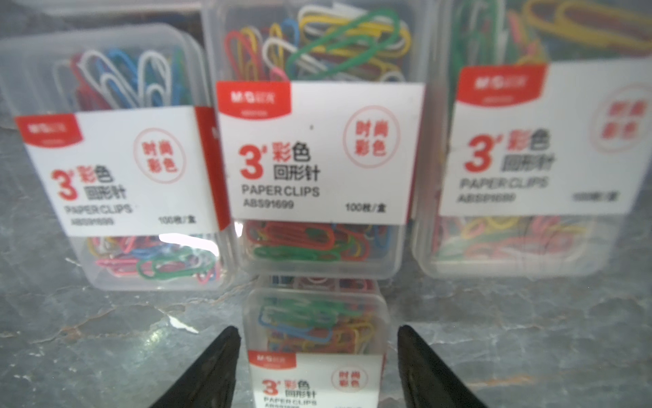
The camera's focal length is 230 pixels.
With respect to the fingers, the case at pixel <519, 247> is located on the right.
